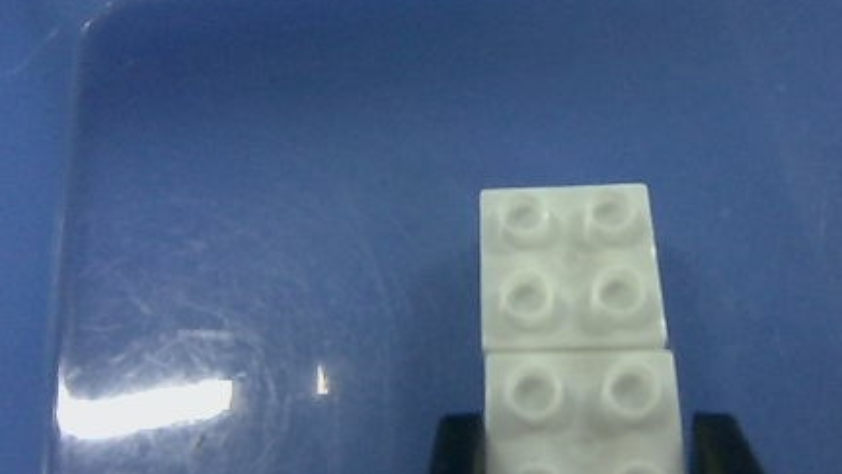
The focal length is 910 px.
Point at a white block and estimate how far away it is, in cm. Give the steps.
Position in the image: (568, 260)
Endpoints: (482, 270), (655, 264)
Span in pixels = √((655 − 482)² + (270 − 264)²) = 173 px
Actual span ≈ 3.2 cm
Depth = focal length × actual span / span in pixels = 910 × 3.2 / 173 = 16.8 cm
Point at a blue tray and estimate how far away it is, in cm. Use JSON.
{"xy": [217, 79], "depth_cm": 21.4}
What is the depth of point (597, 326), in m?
0.16
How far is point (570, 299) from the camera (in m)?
0.16
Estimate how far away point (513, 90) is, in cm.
21.1
